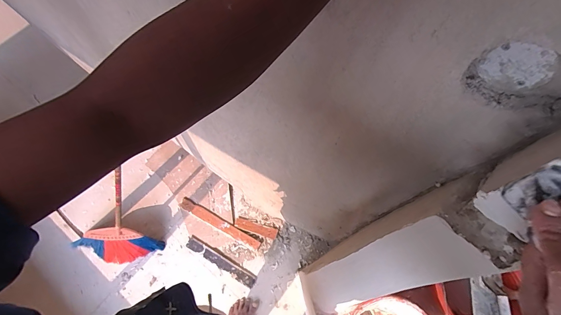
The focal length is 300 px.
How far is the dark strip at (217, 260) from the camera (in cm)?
133.2
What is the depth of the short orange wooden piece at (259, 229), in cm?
138.8
